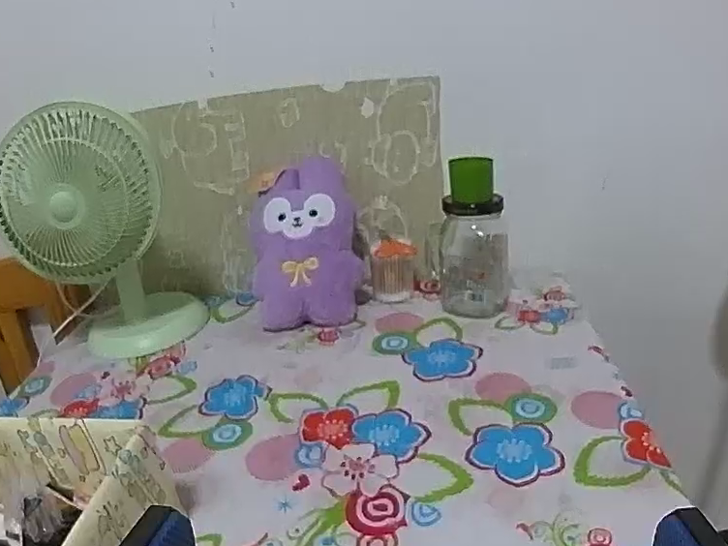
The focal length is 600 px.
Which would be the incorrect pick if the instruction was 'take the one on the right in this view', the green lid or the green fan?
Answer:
the green fan
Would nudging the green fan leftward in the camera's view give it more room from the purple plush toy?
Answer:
yes
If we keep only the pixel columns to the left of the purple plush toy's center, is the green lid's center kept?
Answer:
no
